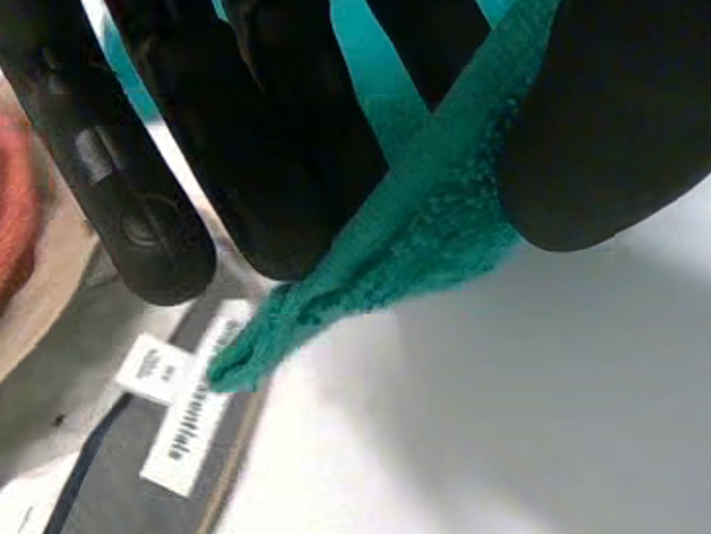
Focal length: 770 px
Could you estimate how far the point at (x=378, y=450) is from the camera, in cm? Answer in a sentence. The distance from the camera to the point at (x=378, y=450) is 22.3 cm.
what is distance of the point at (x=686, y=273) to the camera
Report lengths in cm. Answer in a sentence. Relative to the camera, the point at (x=686, y=273) sits at a depth of 18.7 cm.
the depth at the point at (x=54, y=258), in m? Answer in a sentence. In this image, the depth of the point at (x=54, y=258) is roughly 0.308 m.
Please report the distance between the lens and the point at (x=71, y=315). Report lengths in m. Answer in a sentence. The range from the camera to the point at (x=71, y=315) is 0.333 m.
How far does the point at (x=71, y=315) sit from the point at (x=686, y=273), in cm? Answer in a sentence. The point at (x=686, y=273) and the point at (x=71, y=315) are 25.1 cm apart.
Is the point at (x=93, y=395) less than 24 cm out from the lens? no
